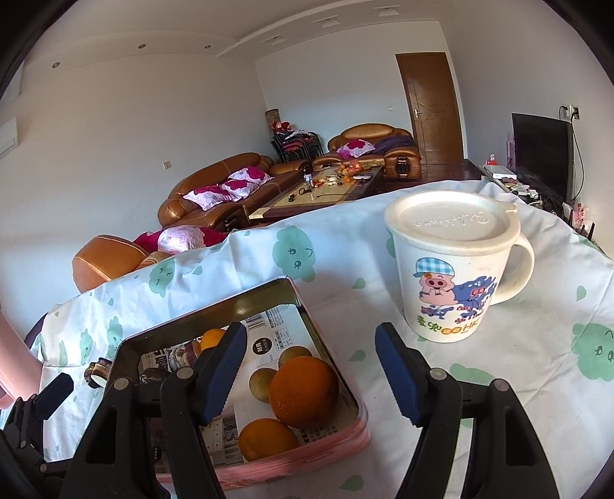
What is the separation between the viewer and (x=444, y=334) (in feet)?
0.498

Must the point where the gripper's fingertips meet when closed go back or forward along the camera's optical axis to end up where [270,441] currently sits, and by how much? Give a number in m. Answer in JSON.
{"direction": "back", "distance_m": 0.031}

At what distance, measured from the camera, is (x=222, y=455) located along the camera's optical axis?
4.60 inches

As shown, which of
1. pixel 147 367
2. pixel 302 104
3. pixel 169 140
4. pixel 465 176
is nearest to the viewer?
pixel 147 367

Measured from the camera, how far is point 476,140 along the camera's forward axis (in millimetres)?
2590

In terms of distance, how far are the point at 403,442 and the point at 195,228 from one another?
149.1 cm

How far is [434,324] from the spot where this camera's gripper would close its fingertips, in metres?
0.092

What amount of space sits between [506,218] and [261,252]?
0.234m

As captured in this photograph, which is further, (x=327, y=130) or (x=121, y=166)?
(x=327, y=130)

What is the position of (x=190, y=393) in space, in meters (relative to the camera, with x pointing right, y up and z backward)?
(-0.040, -0.043, -0.063)

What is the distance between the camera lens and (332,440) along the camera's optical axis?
8.6cm

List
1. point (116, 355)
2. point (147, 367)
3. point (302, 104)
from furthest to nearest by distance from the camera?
point (302, 104) → point (147, 367) → point (116, 355)

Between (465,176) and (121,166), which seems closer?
(121,166)

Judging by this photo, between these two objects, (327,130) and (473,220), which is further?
(327,130)

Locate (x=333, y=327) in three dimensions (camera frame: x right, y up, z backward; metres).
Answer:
(0.021, -0.057, -0.207)

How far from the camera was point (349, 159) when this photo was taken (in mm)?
3051

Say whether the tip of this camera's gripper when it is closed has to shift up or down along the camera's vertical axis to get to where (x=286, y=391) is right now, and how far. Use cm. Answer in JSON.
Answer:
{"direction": "down", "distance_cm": 3.6}

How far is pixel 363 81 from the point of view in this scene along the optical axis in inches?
120.38

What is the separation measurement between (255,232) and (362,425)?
0.233 m

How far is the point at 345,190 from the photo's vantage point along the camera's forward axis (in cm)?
160.9

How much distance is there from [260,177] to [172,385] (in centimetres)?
310.4

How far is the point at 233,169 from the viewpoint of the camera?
289.0 cm

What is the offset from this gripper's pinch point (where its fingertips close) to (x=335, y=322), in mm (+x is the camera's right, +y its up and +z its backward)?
(23, -17, -83)

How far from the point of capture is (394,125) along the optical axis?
3.349m

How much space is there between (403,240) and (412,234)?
10mm

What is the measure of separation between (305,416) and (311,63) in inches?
187.04

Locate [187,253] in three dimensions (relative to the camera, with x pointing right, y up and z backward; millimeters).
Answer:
(-171, 16, -298)
